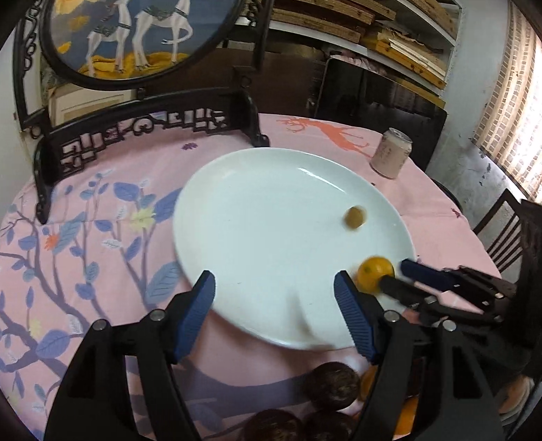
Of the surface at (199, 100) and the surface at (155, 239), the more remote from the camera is the surface at (199, 100).
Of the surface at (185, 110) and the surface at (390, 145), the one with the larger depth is the surface at (390, 145).
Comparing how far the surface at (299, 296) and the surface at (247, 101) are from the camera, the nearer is the surface at (299, 296).
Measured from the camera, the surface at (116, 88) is 19.0 cm away.
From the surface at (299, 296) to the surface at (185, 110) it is 30.8 cm.
